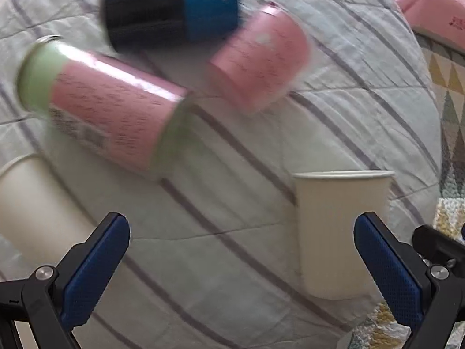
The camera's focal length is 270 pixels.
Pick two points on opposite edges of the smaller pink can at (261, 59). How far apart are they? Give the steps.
Physical size ≈ 5.9 cm
Edge pixels: (234, 33), (291, 89)
Size in the image = √((291 − 234)² + (89 − 33)²) = 80 px
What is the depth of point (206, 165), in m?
0.209
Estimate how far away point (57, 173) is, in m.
0.192
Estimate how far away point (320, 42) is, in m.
0.246
